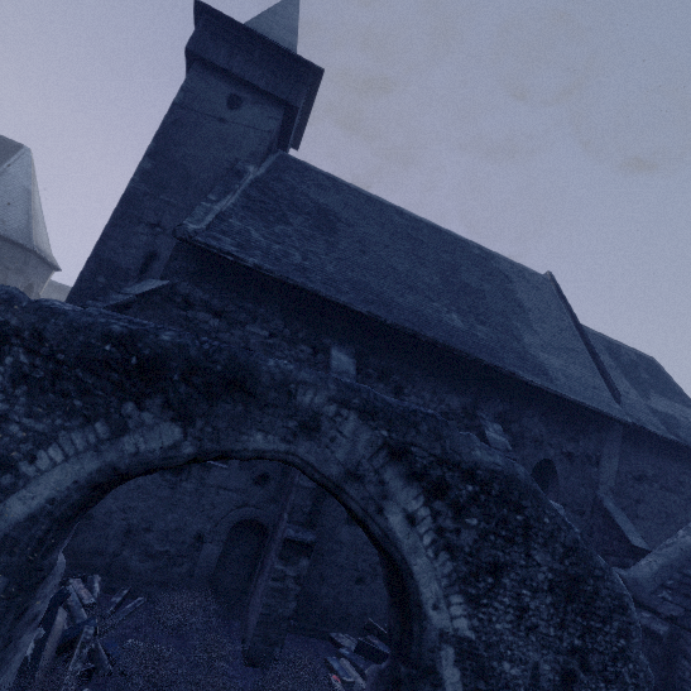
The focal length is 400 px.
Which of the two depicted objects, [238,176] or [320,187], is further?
[320,187]

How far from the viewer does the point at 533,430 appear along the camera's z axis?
11.3 m

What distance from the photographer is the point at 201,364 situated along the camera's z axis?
507 centimetres

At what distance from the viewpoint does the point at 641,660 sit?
5.67 m

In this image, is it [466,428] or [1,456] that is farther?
[466,428]

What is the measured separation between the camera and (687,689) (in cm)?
810

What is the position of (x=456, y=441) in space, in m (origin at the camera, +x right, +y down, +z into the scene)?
(1.54, 1.32, 5.61)

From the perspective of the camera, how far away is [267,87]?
42.5 feet

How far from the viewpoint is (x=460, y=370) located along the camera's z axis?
10.9 metres

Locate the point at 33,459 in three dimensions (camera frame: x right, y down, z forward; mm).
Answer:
(-3492, 1267, 4561)

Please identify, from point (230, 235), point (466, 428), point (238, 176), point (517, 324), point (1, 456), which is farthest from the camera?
point (517, 324)

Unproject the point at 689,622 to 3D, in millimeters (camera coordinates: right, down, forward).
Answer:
(6910, 5547, 8291)

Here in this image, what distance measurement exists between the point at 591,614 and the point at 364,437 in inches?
156

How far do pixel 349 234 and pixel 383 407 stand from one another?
8.35m

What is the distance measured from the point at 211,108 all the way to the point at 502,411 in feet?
41.4

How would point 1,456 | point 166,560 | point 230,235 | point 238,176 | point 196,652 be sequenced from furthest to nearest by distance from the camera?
point 238,176 > point 230,235 > point 166,560 > point 196,652 > point 1,456

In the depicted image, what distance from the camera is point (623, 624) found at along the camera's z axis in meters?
5.68

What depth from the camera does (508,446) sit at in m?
10.0

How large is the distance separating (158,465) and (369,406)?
268 cm

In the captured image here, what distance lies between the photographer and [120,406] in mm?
4816

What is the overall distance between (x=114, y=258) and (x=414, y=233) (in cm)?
985

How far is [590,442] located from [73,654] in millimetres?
12493

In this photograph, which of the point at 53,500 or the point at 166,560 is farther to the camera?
the point at 166,560
